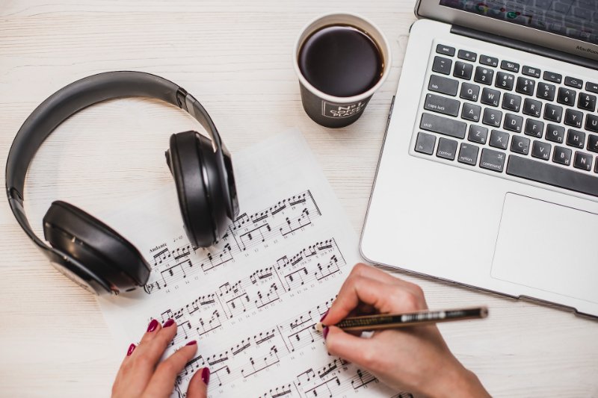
At what distance from the camera does the headphones at pixel (93, 235) appear? Reply in plain English.
Looking through the camera, the headphones at pixel (93, 235) are about 19.9 inches away.
Give the depth of the pencil at pixel (407, 319) relative to the camera. Reply in plain English.
The scene depth at the pencil at pixel (407, 319) is 18.6 inches.
I'm trying to figure out if the headphone headband at pixel (84, 100) or the headphone ear cup at pixel (198, 187) is closer to the camera. Which? Reply in plain English.
Of the headphone headband at pixel (84, 100) and the headphone ear cup at pixel (198, 187), the lower depth value goes to the headphone ear cup.
does the camera sit more than 30 inches from the coffee cup at pixel (339, 67)
Answer yes or no.
No
Is the shift key at pixel (443, 125) more distant from the camera than 50 inches? Answer yes or no.
No
Let me know the depth of the spot at pixel (271, 187). Reply in plain English.
The camera is separated from the spot at pixel (271, 187) by 23.5 inches.
please estimate depth for the spot at pixel (541, 205)
Reply in plain English.
The picture puts the spot at pixel (541, 205) at a depth of 22.9 inches.
distance camera the spot at pixel (396, 144)
Reply in plain English.
In camera coordinates, the spot at pixel (396, 144) has a depth of 23.0 inches.
